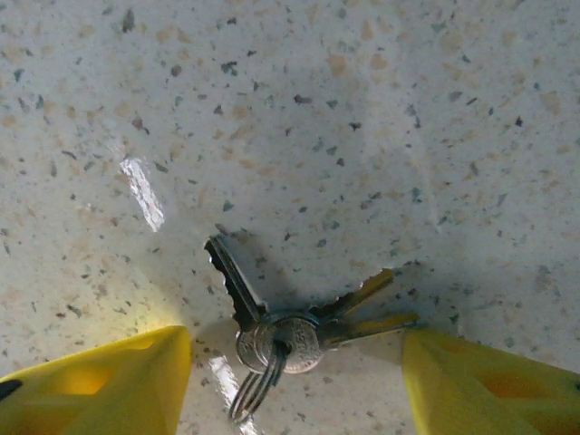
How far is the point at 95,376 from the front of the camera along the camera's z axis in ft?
0.23

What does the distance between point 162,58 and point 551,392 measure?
0.327ft

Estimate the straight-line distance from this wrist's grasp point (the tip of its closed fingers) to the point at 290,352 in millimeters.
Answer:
3

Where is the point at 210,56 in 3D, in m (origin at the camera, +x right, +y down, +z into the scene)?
(-0.017, -0.035, 0.077)

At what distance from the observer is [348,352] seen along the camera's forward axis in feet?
0.31

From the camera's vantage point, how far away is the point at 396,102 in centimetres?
7.9

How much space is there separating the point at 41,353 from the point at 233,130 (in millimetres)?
83

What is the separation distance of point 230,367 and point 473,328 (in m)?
0.07

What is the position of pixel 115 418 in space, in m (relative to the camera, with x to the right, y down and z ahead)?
(-0.029, 0.033, 0.058)

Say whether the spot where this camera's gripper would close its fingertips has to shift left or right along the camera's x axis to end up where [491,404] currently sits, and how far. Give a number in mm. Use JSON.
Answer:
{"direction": "right", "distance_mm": 31}

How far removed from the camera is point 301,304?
92 millimetres

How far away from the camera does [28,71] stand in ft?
0.26

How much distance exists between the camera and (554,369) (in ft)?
0.22

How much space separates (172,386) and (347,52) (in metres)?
0.09

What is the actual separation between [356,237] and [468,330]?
40 millimetres

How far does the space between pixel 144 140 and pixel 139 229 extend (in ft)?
0.07

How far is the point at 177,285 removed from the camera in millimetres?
91

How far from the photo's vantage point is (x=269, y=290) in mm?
91

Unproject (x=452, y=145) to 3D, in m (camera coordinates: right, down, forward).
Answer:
(0.037, -0.016, 0.081)

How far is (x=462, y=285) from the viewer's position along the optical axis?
0.09 meters

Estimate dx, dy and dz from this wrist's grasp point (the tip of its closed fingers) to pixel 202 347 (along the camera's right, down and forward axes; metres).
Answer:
(-0.025, 0.001, 0.003)
